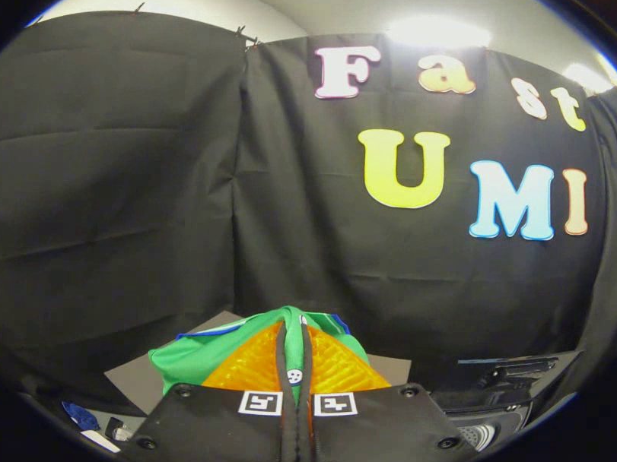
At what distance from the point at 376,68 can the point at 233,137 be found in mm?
674

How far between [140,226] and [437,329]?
112.1 cm

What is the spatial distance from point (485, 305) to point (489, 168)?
57.5 cm

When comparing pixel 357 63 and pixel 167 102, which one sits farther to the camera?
pixel 357 63

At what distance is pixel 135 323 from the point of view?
63.4 cm

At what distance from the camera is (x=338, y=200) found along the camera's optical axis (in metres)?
0.881

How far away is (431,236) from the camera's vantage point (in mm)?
798

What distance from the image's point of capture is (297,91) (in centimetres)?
84.4

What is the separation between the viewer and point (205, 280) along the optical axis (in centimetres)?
87.4

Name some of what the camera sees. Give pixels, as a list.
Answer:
- washer [492, 391]
- green shirt [202, 356]

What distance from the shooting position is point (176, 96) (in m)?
0.637

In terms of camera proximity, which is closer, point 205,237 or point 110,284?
point 110,284

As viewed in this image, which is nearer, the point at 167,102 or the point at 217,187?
the point at 167,102

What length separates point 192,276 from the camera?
829 mm

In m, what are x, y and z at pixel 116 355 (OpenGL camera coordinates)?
(-0.658, -0.506, -0.556)

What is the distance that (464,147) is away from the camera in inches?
28.35

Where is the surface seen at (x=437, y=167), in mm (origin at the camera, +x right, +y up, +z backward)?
(459, 254, -770)

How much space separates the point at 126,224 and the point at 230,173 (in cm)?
45.5
